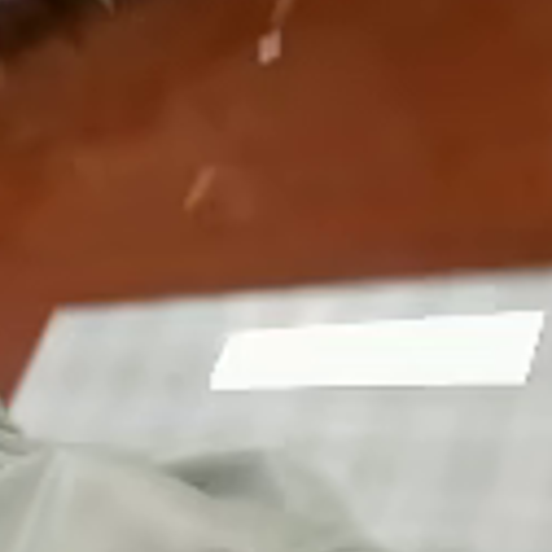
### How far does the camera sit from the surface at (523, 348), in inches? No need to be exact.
28

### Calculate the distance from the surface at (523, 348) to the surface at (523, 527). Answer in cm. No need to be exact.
14

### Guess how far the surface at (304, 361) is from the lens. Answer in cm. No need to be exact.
82

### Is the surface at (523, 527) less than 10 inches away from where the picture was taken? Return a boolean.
false

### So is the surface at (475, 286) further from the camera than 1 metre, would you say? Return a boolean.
false

